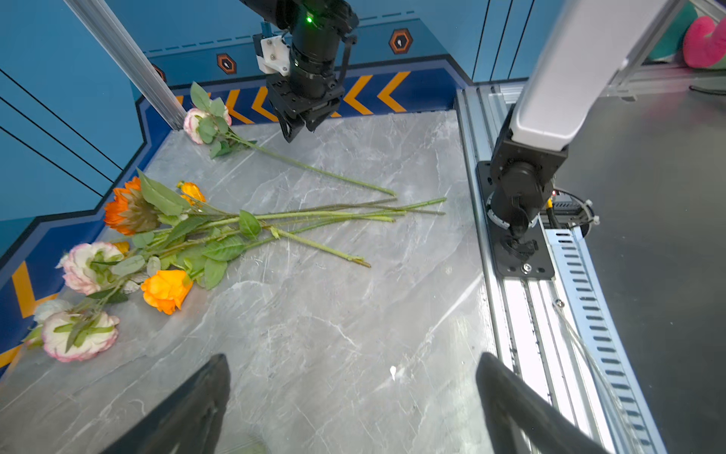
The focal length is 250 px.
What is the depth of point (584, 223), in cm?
36.5
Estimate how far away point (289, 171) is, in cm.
52.0
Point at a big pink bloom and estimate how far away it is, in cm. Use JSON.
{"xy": [81, 278], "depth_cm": 36.8}
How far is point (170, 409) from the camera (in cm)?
6.7
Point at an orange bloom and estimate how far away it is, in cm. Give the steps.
Location: (167, 287)
Endpoints: (156, 273), (180, 307)
Span in the image = √((180 − 156)² + (307 − 273)²) = 42 px
True span ≈ 5.9 cm
Depth = focal length × true span ÷ span in the image = 250 × 5.9 ÷ 42 = 35.1 cm
